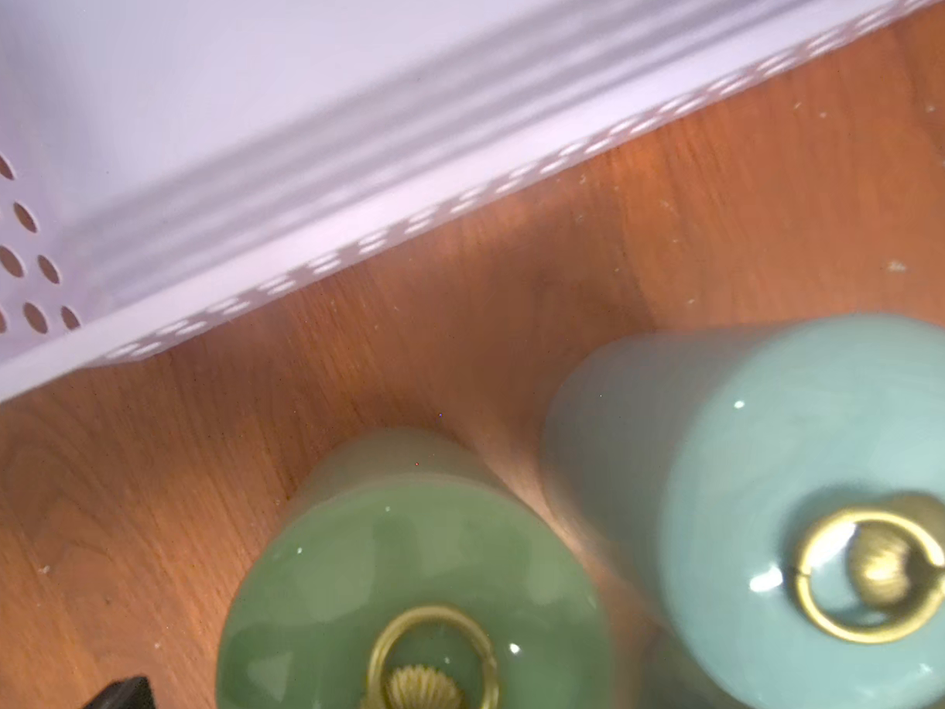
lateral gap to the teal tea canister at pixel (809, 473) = right by 74 mm
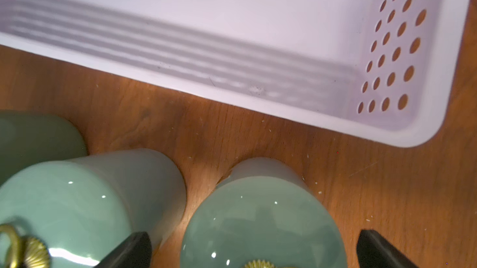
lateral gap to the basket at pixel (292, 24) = right by 30 mm
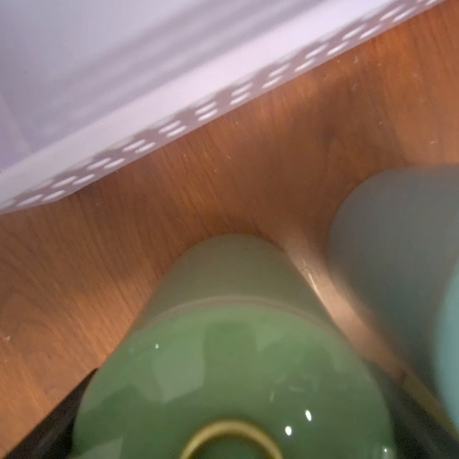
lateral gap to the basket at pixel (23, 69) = left by 102 mm
